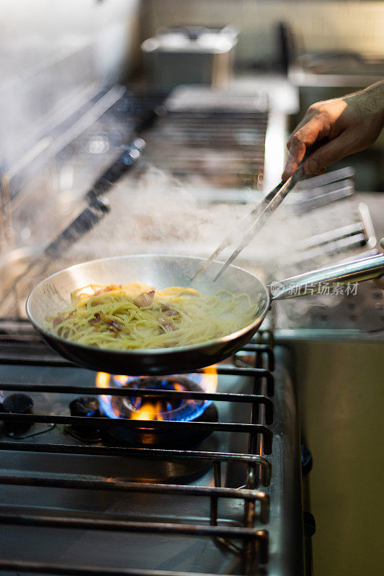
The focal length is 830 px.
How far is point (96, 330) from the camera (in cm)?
86.7
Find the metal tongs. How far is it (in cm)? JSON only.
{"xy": [258, 216], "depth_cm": 93.1}
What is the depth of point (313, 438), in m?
1.057
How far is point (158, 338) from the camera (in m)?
0.865
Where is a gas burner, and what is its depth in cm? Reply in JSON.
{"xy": [158, 408], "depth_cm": 91.2}
